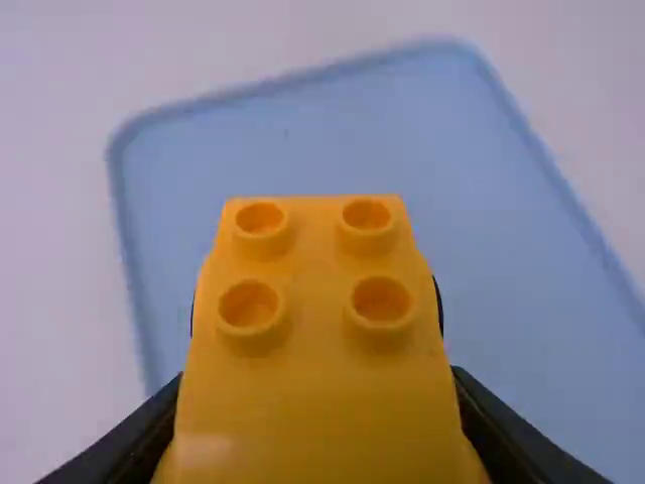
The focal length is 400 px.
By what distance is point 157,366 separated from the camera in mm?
212

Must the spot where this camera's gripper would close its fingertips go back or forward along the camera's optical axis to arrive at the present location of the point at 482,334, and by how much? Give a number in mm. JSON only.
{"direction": "forward", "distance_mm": 124}

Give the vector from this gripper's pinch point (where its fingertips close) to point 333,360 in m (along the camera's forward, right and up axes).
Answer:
(-0.034, 0.001, 0.017)

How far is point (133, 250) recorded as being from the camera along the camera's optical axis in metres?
0.237

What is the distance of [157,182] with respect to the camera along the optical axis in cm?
25.4

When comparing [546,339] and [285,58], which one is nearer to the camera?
[546,339]

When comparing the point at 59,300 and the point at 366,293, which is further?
the point at 59,300

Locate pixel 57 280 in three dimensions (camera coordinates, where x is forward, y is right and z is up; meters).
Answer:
(0.230, -0.156, -0.020)

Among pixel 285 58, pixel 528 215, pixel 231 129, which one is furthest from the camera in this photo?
pixel 285 58

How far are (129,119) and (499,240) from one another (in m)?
0.258

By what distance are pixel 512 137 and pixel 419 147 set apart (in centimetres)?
6.5

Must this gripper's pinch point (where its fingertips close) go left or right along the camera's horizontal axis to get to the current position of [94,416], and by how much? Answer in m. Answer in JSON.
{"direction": "left", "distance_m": 0.120}

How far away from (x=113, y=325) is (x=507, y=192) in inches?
9.91

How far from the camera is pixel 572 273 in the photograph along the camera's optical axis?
23.3 cm

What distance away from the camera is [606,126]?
27.4 cm

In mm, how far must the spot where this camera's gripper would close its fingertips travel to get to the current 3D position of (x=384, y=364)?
40

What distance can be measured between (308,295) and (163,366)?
177 millimetres

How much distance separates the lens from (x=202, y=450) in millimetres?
59

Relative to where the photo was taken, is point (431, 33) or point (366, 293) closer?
point (366, 293)

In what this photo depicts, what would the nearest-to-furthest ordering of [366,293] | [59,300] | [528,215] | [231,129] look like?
[366,293], [59,300], [528,215], [231,129]

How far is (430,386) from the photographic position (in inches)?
2.31

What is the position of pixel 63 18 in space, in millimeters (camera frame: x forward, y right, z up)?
(309, -205, 180)

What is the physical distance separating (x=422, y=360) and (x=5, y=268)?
26.7 cm

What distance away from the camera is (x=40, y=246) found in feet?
0.781

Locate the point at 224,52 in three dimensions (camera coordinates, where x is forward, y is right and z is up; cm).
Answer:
(29.6, -7.5, 14.6)

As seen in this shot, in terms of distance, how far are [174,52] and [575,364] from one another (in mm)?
337

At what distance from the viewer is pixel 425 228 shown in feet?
0.797
